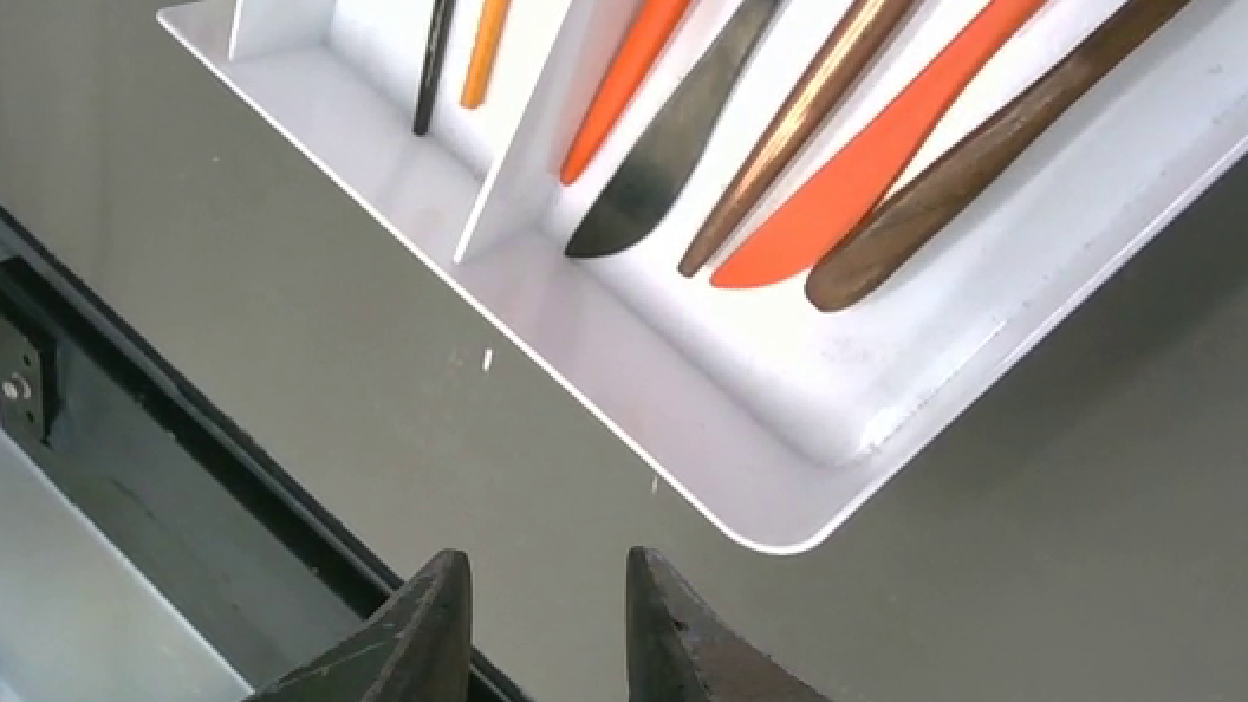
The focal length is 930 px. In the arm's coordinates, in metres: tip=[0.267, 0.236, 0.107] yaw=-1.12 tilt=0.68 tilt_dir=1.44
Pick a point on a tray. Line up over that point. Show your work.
Tray: at (776, 412)
Spot straight below the gripper: (771, 367)
Error right in the picture ≈ 0.002 m
Error up in the picture ≈ -0.011 m
Picture right, in the arm's axes = (cos(yaw), sin(yaw)) = (cos(-1.12), sin(-1.12)) = (0.436, -0.900)
Picture up, in the arm's axes = (-sin(yaw), cos(yaw)) = (0.900, 0.436)
Move = error right × picture right + error up × picture up = 0.002 × (0.436, -0.900) + (-0.011) × (0.900, 0.436) = (-0.009, -0.007) m
New position = tip + move = (0.267, 0.236) + (-0.009, -0.007) = (0.258, 0.229) m
Length of the move = √((-0.009)² + (-0.007)²) = 0.011 m
Lined up already (within 0.02 m)? 0.011 < 0.02, so yes
